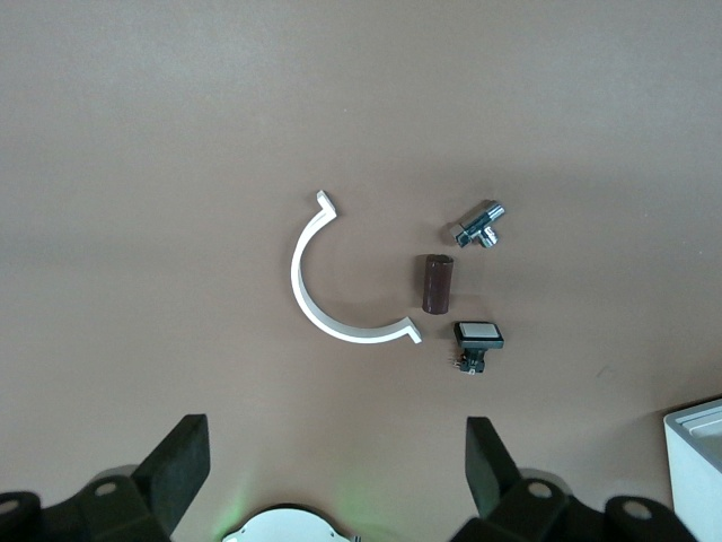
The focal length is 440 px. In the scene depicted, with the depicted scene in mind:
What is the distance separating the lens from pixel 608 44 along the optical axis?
413 mm

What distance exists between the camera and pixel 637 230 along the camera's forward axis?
1.579 feet

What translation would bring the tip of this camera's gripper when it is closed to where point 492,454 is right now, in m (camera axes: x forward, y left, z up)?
(-0.040, -0.047, 0.011)

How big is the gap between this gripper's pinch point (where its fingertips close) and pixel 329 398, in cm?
39.5

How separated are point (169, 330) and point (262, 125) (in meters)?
0.26

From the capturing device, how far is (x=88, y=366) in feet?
1.71

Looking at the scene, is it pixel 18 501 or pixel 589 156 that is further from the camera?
pixel 589 156

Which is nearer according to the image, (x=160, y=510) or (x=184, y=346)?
(x=160, y=510)

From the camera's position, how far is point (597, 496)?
2.039 feet

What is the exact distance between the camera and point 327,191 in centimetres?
45.5

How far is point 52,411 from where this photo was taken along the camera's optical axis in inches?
21.39

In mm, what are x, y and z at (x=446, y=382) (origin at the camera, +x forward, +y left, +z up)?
(544, -102, -132)

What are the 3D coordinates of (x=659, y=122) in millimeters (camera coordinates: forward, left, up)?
(440, -300, 156)

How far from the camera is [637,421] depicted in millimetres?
576

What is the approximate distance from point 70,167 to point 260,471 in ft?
1.41

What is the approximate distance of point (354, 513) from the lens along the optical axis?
0.62m

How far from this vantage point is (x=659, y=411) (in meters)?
0.57

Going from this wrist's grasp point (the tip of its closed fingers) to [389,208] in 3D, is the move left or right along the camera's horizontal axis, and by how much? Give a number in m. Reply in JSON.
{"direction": "right", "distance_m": 0.037}

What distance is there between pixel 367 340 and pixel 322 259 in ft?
0.35

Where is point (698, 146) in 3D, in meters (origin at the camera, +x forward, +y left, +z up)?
(0.450, -0.347, 0.134)

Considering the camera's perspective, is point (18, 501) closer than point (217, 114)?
Yes

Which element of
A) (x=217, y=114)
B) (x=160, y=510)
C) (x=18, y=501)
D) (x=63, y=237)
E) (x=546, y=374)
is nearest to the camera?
(x=18, y=501)

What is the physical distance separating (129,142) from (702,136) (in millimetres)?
582

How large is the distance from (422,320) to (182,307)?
0.28m

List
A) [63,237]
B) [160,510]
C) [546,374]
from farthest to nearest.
[546,374], [63,237], [160,510]

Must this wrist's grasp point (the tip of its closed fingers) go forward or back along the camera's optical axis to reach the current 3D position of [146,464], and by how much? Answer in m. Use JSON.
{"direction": "back", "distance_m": 0.047}

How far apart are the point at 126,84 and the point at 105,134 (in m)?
0.06
